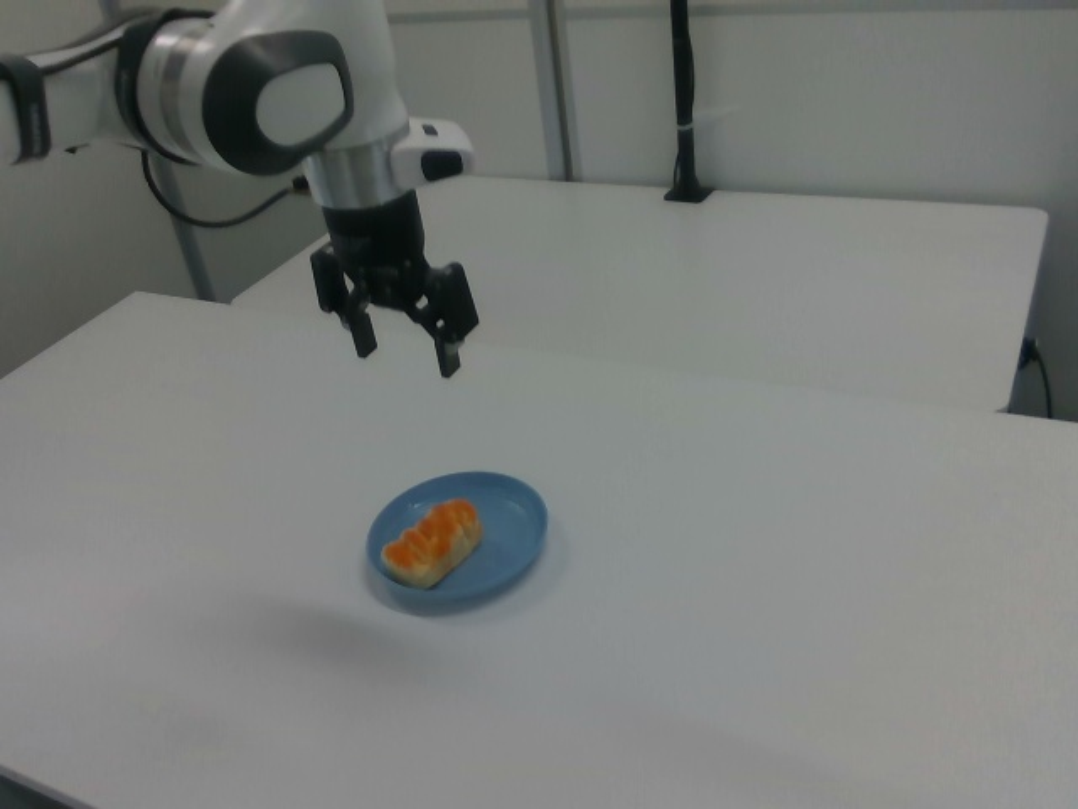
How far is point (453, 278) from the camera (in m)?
0.825
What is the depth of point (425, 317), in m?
0.846
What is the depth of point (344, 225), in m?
0.795
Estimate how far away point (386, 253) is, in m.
0.808
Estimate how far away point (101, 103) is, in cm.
70.3
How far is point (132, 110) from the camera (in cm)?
70.2
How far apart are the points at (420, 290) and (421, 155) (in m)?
0.115
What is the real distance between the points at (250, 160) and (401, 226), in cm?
15.5
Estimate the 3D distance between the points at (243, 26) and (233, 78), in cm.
4.3
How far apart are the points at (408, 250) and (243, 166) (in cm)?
17.0
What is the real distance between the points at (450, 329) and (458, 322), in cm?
1.1
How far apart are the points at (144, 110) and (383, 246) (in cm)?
19.8
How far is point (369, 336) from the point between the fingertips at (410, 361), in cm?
4.7
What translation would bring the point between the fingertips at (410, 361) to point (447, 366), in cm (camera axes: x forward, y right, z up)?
-3.6, 3.6, -0.6
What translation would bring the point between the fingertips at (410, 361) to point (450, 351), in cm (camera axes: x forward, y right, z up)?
-4.6, 4.0, 0.7
